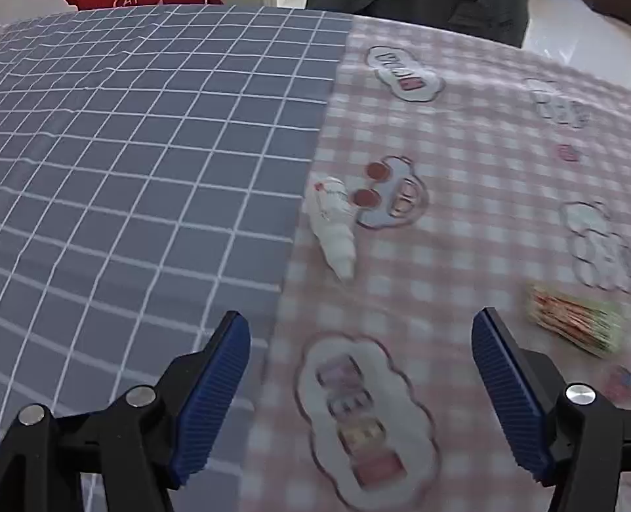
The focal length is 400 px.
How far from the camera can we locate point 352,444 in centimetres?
18.1

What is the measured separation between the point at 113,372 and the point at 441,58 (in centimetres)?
39.2

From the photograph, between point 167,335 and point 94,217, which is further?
point 94,217

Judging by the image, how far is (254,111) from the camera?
309 millimetres

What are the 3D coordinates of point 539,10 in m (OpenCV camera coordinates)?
(1.606, -1.774, 2.214)

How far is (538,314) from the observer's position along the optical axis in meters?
0.206

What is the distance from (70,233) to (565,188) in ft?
1.204

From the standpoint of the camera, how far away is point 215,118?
11.98 inches

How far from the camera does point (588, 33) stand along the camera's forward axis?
208.8 cm

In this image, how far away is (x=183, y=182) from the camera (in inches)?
10.56

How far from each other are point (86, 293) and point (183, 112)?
17.0 centimetres

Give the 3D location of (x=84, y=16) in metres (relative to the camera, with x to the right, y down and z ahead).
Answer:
(-0.352, -0.333, 0.445)

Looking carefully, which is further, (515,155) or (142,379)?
(515,155)

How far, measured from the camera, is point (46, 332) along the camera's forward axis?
20.5 centimetres

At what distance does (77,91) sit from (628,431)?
460 mm

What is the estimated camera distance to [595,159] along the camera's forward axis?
0.943 ft

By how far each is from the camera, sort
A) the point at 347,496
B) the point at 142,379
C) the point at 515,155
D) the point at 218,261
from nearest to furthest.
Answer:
the point at 347,496, the point at 142,379, the point at 218,261, the point at 515,155

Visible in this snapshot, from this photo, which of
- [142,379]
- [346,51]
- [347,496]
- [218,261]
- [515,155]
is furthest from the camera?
[346,51]

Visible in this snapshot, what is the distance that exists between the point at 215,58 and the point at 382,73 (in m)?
0.164

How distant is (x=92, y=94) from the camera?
330mm

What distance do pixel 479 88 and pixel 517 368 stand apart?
1.061 ft

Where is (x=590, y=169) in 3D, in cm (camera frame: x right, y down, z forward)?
(23.2, -6.9, 28.0)

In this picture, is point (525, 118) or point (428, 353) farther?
point (525, 118)
